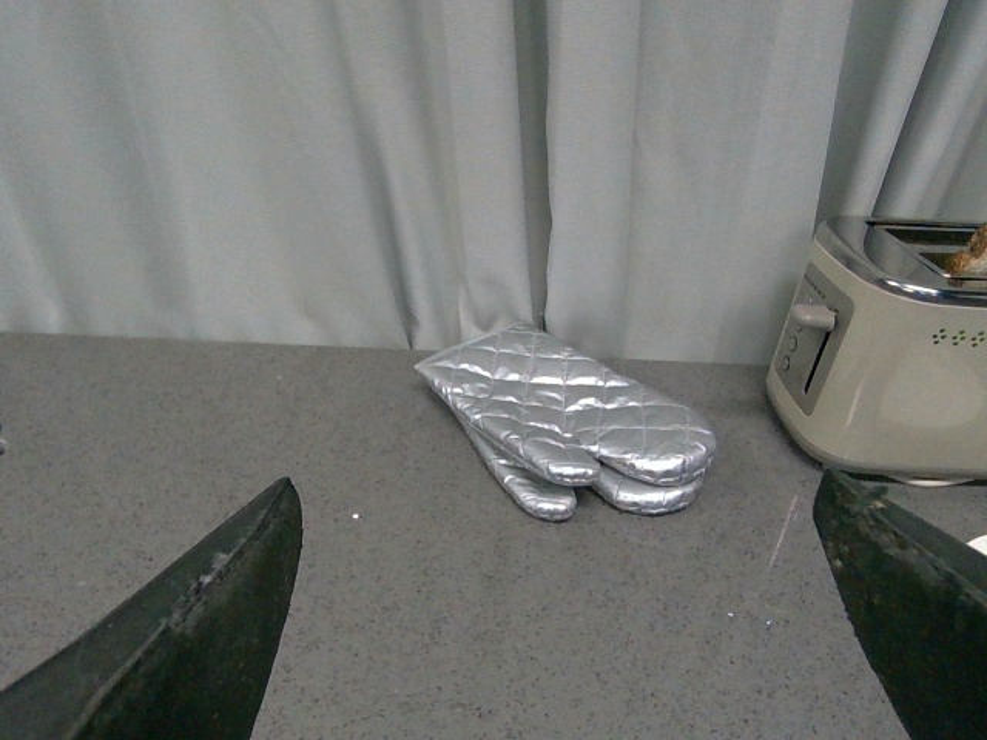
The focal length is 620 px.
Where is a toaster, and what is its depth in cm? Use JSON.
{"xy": [879, 363], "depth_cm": 47.8}
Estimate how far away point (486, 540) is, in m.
0.47
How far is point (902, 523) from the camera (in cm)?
8.3
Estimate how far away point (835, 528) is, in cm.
9.4
